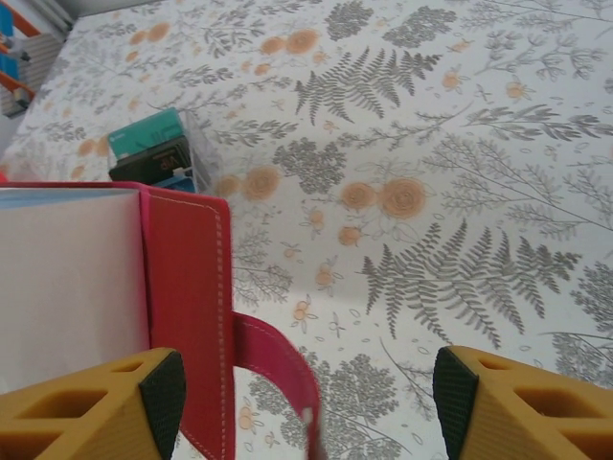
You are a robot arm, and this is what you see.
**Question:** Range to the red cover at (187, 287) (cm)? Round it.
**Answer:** 14

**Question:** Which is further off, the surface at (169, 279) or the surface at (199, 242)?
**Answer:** surface at (169, 279)

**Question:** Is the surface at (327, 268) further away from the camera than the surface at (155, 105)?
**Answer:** No.

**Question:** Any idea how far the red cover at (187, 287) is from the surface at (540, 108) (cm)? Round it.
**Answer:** 33

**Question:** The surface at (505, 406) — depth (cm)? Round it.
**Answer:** 6

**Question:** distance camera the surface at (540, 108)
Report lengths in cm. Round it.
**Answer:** 32

